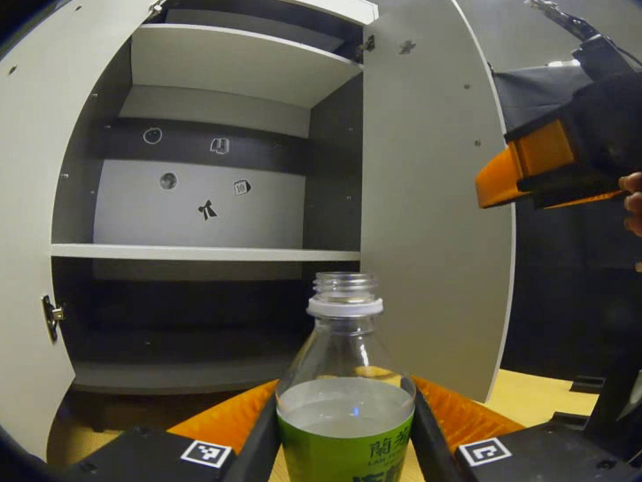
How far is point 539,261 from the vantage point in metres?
0.828

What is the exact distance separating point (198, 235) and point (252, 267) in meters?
0.149

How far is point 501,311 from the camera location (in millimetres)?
249

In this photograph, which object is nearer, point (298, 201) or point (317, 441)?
point (317, 441)

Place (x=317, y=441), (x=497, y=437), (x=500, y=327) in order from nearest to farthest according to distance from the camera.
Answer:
1. (x=497, y=437)
2. (x=317, y=441)
3. (x=500, y=327)

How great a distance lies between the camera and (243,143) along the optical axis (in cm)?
63.2

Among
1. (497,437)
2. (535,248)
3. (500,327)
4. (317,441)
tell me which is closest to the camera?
(497,437)

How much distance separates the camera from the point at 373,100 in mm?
453

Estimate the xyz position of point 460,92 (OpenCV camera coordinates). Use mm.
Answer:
(177, -224, 291)

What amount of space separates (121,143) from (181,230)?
0.279m

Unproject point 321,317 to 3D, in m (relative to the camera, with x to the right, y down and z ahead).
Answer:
(0.000, 0.036, 0.113)

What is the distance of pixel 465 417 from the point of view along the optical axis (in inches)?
3.31

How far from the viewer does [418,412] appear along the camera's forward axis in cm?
9.9

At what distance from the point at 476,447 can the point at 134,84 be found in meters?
0.846

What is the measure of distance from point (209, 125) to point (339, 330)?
2.155 feet

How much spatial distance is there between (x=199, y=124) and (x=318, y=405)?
683mm

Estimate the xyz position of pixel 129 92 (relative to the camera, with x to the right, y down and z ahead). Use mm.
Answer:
(-474, -410, 481)

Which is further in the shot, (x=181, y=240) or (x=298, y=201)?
(x=298, y=201)

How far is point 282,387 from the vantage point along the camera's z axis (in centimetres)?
11.0

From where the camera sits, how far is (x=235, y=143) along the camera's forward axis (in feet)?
2.047

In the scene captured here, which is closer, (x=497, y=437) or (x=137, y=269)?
(x=497, y=437)

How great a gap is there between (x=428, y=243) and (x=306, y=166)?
463mm

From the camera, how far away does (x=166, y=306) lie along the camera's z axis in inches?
21.61
